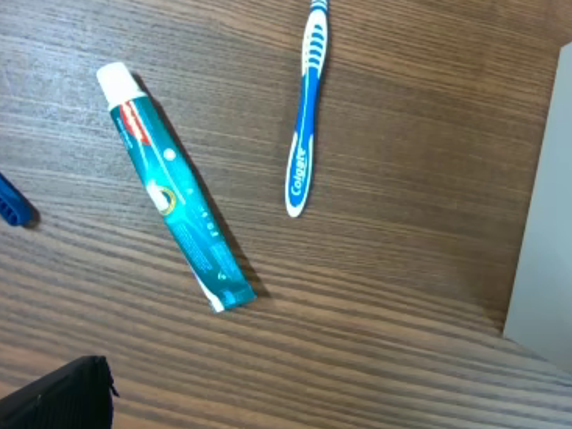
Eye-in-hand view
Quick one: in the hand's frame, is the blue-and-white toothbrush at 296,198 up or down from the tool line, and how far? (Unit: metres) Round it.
0.05m down
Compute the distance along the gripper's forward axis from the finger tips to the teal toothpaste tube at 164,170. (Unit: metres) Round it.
0.17m
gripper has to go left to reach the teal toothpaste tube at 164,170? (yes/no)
yes
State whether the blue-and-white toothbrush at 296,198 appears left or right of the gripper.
left
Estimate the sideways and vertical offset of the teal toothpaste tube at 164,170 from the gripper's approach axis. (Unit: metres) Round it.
0.10m left and 0.03m down
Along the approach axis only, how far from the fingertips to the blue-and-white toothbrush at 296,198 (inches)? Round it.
7in
